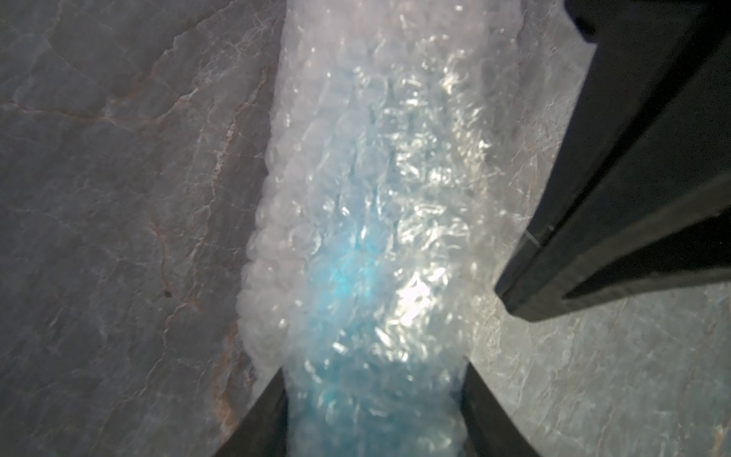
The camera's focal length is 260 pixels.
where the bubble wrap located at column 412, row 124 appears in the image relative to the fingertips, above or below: above
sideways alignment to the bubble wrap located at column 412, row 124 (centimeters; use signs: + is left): -1.1
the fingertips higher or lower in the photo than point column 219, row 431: higher
